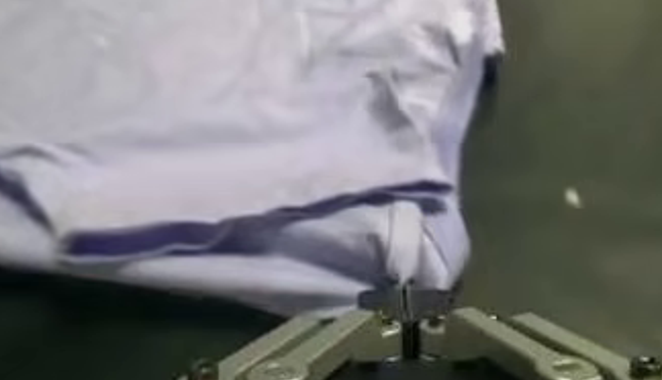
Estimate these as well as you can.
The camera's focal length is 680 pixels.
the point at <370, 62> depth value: 12.3 inches
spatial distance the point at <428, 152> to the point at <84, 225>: 5.4 inches
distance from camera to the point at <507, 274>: 9.8 inches
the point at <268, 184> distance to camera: 10.2 inches
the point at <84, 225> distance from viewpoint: 10.7 inches
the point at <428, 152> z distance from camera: 10.6 inches
